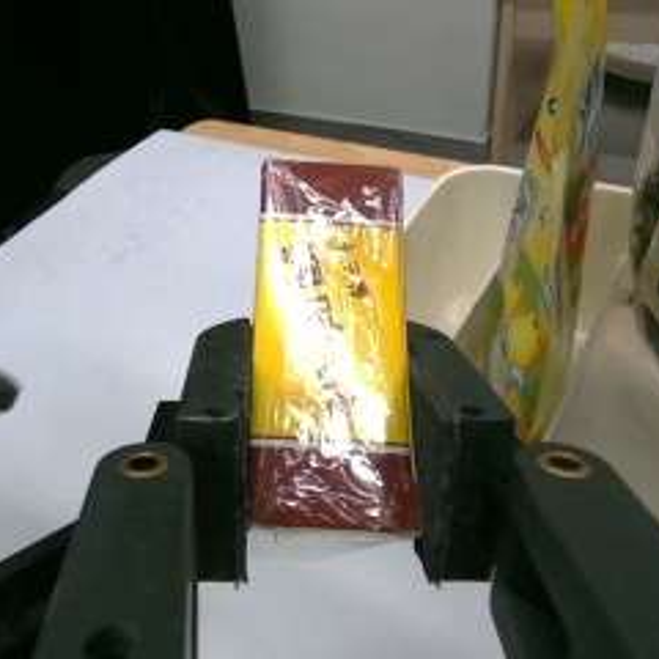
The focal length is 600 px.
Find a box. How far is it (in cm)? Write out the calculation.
Location: (330, 275)
Endpoints: (253, 347), (405, 347)
Size in pixels = 405 - 253 = 152 px
Real size ≈ 2.4 cm
Depth = focal length · real size / size in pixels = 600 · 2.4 / 152 = 9.5 cm
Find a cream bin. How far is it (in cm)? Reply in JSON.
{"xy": [462, 253], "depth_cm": 33.2}
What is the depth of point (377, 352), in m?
0.094
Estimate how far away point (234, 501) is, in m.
0.078
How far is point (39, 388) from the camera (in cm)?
38.2
